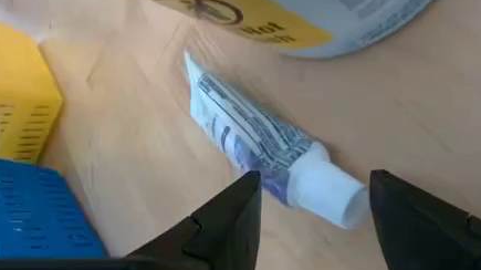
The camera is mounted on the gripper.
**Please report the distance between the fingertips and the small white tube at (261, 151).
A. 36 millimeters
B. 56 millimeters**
A

